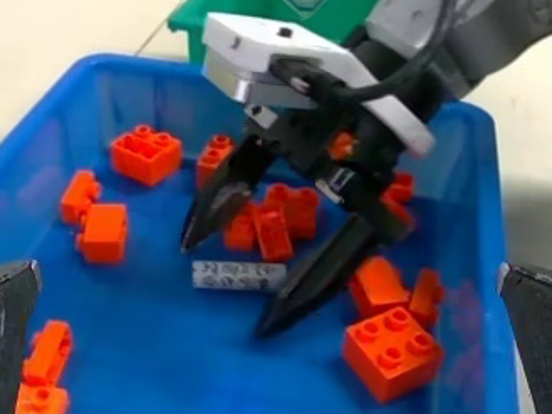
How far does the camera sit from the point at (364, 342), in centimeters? 28
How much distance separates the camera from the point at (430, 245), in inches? 14
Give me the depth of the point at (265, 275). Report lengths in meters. 0.31
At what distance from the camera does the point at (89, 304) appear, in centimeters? 31
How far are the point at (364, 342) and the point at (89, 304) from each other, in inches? 5
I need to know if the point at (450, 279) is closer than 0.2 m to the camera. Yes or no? No
